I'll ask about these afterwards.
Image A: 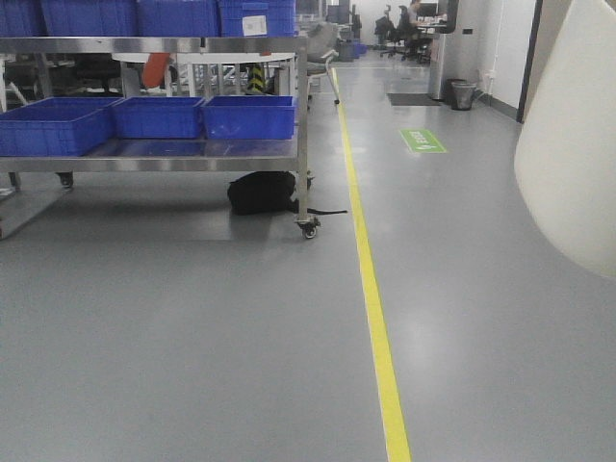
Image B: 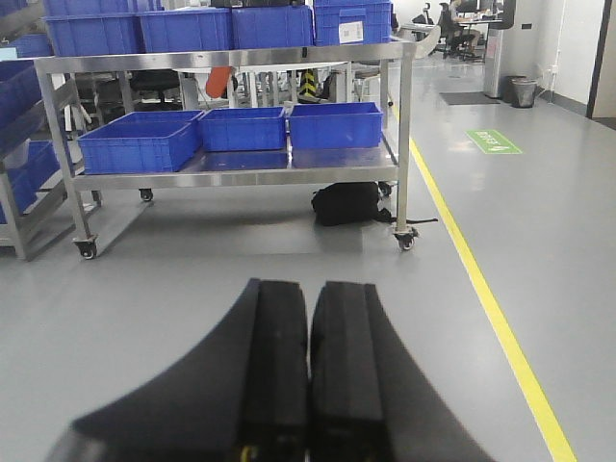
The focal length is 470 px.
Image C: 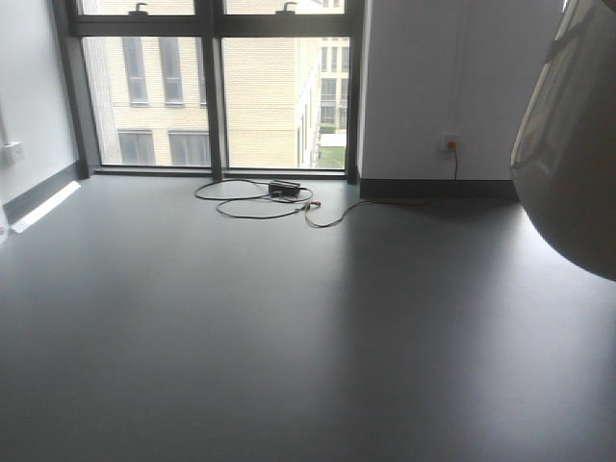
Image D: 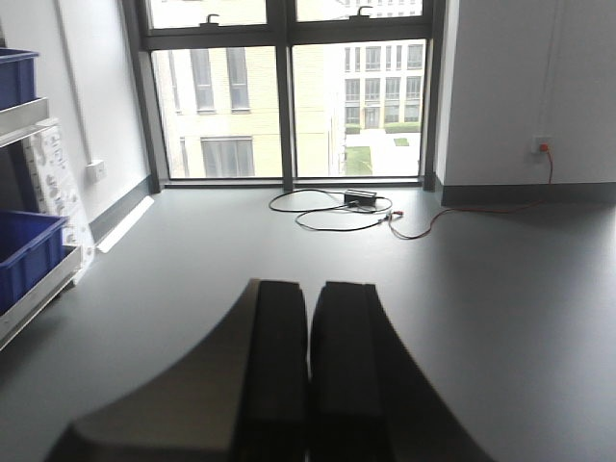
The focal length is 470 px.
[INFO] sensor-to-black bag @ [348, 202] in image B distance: 2.24 meters.
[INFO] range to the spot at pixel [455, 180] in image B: 2.84 meters.
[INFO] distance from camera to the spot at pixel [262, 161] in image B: 2.01 meters.
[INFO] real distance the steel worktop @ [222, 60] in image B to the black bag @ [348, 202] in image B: 0.85 meters.
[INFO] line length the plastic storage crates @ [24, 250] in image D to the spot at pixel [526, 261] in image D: 1.90 meters.
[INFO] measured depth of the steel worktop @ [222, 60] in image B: 1.99 meters.
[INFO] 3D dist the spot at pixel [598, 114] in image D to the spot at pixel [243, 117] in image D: 1.96 meters.
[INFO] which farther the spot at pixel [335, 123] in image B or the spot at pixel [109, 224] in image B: The spot at pixel [109, 224] in image B.
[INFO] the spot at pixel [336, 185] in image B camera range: 2.36 meters.
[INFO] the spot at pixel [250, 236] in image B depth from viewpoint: 2.31 meters.
